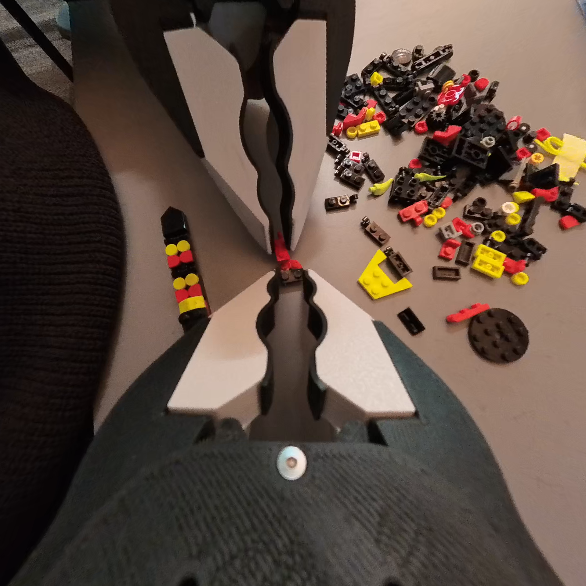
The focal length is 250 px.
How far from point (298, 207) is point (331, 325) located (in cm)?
7.6

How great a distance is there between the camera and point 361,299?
15.8 cm

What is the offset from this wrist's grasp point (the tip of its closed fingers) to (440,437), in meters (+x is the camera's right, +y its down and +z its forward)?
(0.035, 0.049, -0.095)

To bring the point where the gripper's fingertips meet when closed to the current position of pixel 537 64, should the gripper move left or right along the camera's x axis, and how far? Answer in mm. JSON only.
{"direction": "right", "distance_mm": 187}

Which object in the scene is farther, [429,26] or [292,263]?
[429,26]

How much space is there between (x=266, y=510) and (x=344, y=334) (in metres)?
0.055

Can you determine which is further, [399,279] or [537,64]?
[537,64]

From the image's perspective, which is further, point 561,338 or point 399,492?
point 561,338

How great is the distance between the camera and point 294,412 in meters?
0.145

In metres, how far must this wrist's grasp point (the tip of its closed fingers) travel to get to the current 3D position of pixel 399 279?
0.069

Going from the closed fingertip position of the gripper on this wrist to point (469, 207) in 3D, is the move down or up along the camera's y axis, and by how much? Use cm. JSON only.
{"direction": "up", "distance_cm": 4.2}

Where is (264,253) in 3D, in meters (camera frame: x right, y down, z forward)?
(-0.019, -0.027, 0.168)

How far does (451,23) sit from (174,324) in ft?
1.048

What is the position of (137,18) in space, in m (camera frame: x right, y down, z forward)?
(-0.054, -0.095, 0.085)

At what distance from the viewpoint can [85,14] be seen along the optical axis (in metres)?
0.224

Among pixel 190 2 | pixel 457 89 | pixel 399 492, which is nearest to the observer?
pixel 399 492

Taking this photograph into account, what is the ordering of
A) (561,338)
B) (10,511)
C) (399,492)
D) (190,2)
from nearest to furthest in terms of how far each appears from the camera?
(399,492)
(190,2)
(10,511)
(561,338)

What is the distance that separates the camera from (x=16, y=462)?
0.124 m

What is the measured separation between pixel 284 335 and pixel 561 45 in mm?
307

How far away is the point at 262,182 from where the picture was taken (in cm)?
18.2

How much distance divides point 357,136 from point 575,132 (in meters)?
0.153

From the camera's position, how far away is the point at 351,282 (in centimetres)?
16.1

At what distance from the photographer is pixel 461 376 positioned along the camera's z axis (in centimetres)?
14.5

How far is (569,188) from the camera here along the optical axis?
161 mm

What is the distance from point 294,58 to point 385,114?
0.375ft

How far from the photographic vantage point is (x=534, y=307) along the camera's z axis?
151 millimetres

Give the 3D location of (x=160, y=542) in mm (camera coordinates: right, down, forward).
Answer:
(-22, 41, 40)
